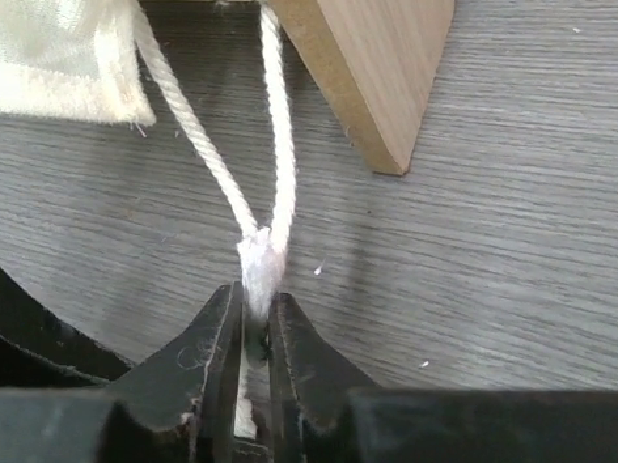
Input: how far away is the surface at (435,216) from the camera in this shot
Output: Roughly 200 millimeters.
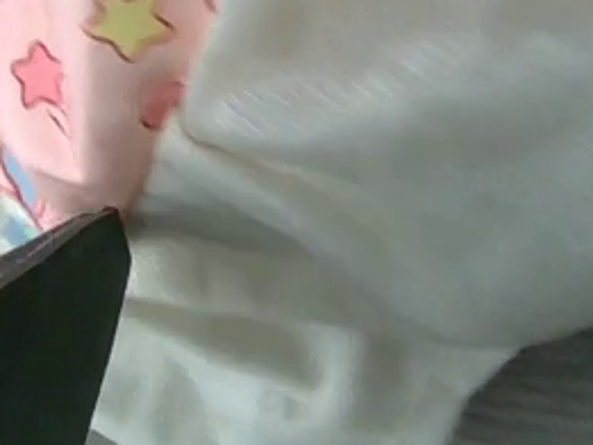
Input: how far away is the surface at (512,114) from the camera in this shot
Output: Roughly 102 millimeters.
